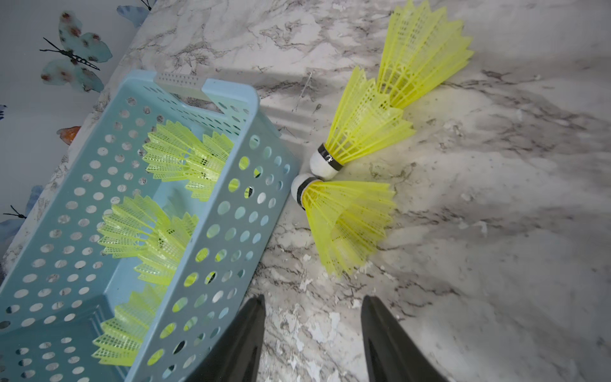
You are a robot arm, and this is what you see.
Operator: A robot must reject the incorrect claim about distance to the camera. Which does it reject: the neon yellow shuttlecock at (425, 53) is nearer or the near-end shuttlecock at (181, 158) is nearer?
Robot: the near-end shuttlecock is nearer
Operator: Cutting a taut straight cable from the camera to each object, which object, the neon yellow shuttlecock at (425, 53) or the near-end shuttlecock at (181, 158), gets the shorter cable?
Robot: the neon yellow shuttlecock
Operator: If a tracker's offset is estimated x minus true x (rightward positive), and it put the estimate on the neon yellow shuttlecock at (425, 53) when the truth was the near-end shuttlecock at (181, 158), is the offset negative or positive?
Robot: positive
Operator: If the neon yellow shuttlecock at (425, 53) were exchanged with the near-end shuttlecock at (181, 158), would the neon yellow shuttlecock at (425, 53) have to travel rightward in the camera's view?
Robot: no
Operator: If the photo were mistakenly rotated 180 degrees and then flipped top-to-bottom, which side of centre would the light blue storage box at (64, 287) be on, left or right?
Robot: right
